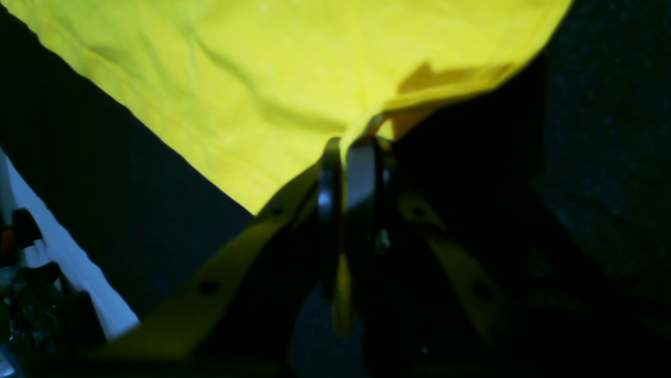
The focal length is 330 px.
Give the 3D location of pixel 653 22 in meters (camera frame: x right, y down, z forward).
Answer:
(0.080, -0.042, 0.076)

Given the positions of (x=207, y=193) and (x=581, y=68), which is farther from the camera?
(x=207, y=193)

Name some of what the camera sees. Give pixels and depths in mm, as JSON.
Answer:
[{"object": "white strip", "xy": [52, 248], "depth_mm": 415}, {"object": "t-shirt", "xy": [275, 54], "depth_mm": 145}]

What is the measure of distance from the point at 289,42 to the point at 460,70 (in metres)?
0.073

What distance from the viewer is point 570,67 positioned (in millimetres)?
88

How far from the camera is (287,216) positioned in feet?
0.278

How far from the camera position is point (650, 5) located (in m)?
0.075

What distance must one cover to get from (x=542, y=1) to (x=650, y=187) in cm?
6.0

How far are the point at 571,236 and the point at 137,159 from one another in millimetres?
257

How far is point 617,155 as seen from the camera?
88 millimetres

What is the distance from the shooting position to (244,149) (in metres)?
0.174

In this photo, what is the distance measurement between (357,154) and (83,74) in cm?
25.3

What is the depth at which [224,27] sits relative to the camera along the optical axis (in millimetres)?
151

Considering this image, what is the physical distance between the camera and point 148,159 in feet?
0.749

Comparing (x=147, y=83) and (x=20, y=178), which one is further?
(x=20, y=178)

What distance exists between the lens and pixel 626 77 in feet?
0.269

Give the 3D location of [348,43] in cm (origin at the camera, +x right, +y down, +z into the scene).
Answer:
(0.5, -5.6, 12.6)
